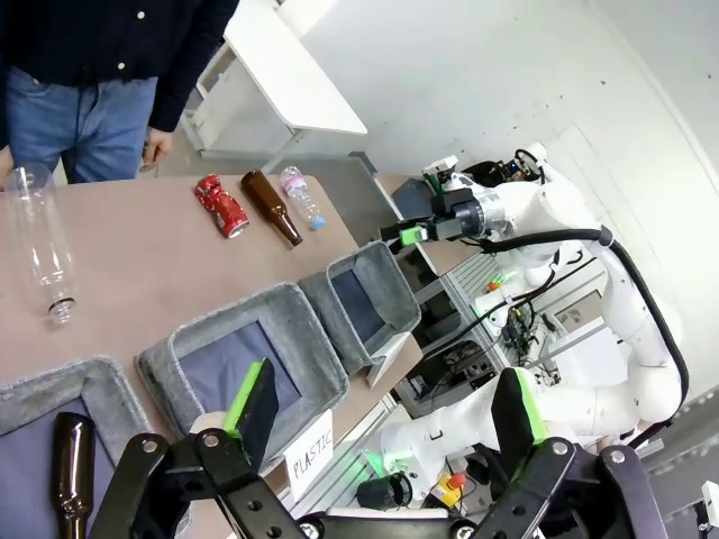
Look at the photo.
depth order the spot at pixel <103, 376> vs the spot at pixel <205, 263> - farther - The spot at pixel <205, 263>.
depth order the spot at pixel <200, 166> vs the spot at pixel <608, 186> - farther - The spot at pixel <608, 186>.
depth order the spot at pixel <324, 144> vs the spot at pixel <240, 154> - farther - The spot at pixel <324, 144>.
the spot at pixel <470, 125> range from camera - 3.06 meters.
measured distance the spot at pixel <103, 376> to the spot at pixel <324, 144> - 2.91 meters.
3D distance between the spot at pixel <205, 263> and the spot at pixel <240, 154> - 2.02 meters.
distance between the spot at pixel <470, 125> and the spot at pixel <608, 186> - 1.20 meters.
